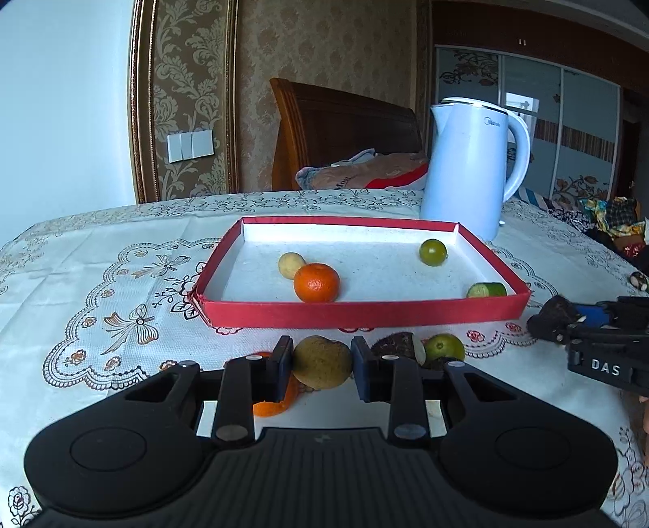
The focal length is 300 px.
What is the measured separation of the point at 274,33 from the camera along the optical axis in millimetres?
1032

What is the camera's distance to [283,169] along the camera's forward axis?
1265mm

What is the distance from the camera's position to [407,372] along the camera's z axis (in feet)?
0.297

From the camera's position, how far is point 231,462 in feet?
0.162

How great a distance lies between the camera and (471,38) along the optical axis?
2512 millimetres

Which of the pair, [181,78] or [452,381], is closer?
[452,381]

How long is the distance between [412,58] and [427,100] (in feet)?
2.020

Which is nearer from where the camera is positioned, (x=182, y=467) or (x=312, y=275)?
(x=182, y=467)

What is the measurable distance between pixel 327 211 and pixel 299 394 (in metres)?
0.396

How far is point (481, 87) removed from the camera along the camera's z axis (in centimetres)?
276.9

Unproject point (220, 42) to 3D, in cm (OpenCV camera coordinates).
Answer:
(-35.6, -80.8, 80.9)

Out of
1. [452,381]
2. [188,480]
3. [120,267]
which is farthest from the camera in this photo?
[120,267]

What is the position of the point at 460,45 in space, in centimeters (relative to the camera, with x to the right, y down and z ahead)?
(169.2, -272.5, 263.9)

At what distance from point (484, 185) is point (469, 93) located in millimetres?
3510

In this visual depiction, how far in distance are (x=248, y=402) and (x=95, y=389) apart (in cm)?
19.5

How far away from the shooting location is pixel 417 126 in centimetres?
256.1

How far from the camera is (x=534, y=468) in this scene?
0.131 ft

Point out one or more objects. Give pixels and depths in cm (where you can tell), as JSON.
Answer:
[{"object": "orange", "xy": [271, 401]}, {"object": "red-walled tray", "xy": [365, 313], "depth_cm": 25.0}, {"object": "tangerine", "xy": [316, 282], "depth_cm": 27.7}, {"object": "green round fruit", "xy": [433, 253], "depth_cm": 35.3}, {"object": "brownish-yellow round fruit", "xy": [321, 366], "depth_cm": 13.3}, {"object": "white electric kettle", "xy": [470, 166], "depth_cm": 42.8}]
